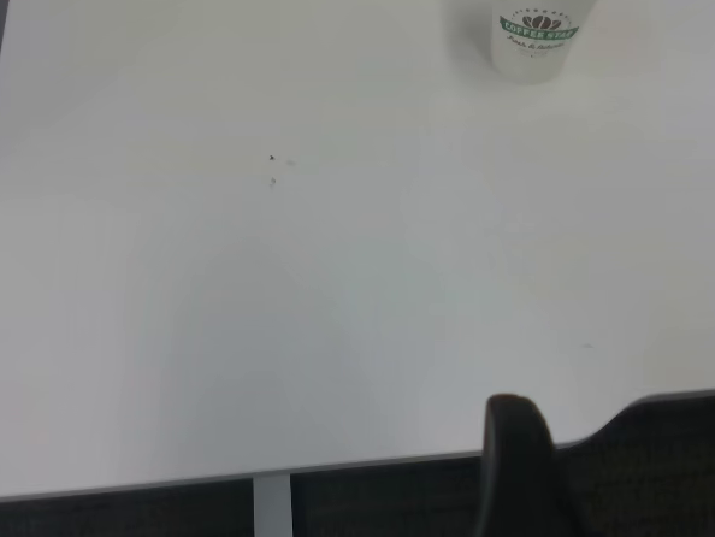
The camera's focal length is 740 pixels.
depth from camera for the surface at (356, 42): 0.616 m
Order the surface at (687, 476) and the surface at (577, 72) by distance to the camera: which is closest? the surface at (577, 72)
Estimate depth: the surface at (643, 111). 0.578 m
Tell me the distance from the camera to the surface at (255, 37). 0.621 m
